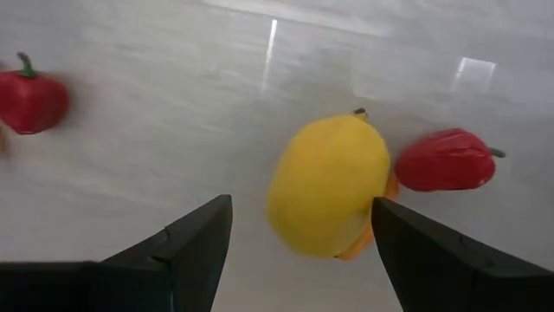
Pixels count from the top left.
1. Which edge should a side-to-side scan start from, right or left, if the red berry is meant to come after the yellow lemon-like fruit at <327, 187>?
left
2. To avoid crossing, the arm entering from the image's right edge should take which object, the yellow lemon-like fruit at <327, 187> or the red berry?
the red berry
